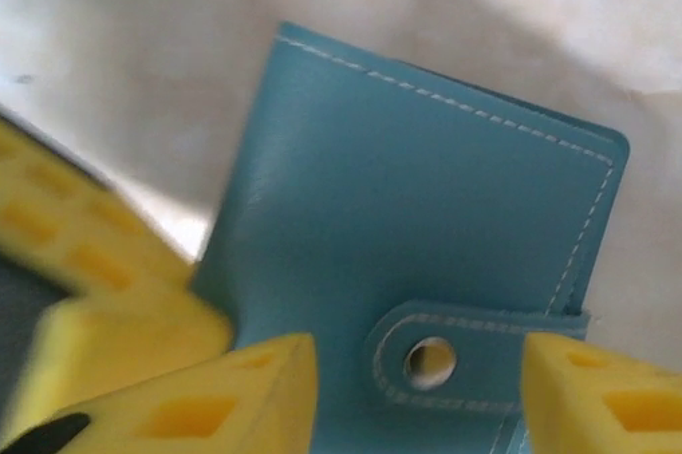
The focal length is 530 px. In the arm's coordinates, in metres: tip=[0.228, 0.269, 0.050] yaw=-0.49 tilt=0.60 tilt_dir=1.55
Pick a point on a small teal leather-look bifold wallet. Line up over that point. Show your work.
Small teal leather-look bifold wallet: at (412, 220)
Where the gripper would land: (444, 334)
Gap right in the picture ~ -0.005 m
Gap up in the picture ~ 0.024 m
Picture right, in the arm's axes = (cos(yaw), sin(yaw)) = (cos(-0.49), sin(-0.49)) = (0.882, -0.471)
Picture up, in the arm's axes = (-sin(yaw), cos(yaw)) = (0.471, 0.882)
Move = gap right * picture right + gap up * picture up = -0.005 * (0.882, -0.471) + 0.024 * (0.471, 0.882) = (0.007, 0.024) m
New position = tip + move = (0.228, 0.269) + (0.007, 0.024) = (0.235, 0.293) m
Distance to move = sqrt(0.007**2 + 0.024**2) = 0.025 m
Lined up before moving (within 0.02 m)? 0.025 >= 0.02, so no
